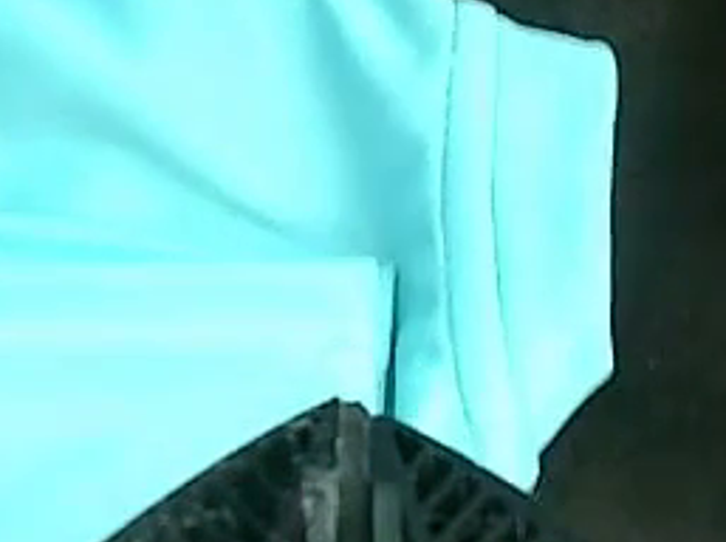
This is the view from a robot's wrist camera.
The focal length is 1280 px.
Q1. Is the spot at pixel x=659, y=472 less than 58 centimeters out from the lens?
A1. Yes

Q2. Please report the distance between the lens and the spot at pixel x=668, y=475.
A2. 23.7 centimeters

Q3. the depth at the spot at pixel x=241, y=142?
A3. 19.9 centimeters

